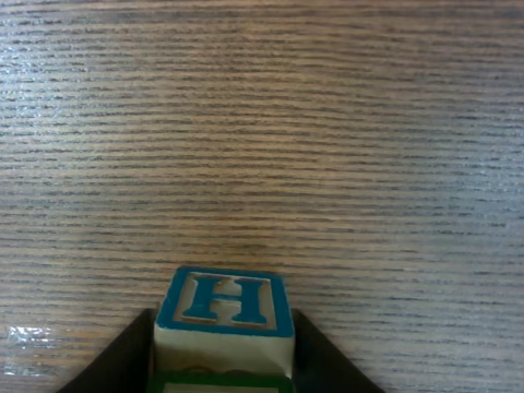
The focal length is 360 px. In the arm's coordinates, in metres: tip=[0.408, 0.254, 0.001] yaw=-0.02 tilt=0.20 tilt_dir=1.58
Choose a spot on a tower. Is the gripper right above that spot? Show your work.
Tower: pixel (224, 318)
Going straight down, the gripper lands at: (221, 325)
Offset right in the picture ≈ 0.001 m
Offset up in the picture ≈ 0.012 m
Picture right, in the arm's axes = (cos(yaw), sin(yaw)) = (cos(-0.02), sin(-0.02)) = (1.000, -0.020)
Picture up, in the arm's axes = (-sin(yaw), cos(yaw)) = (0.020, 1.000)
Move = offset right × picture right + offset up × picture up = 0.001 × (1.000, -0.020) + 0.012 × (0.020, 1.000) = (0.001, 0.012) m
New position = tip + move = (0.408, 0.254) + (0.001, 0.012) = (0.409, 0.266) m
Length of the move = √(0.001² + 0.012²) = 0.012 m
Lined up (within 0.02 m)? 0.012 < 0.02, so yes
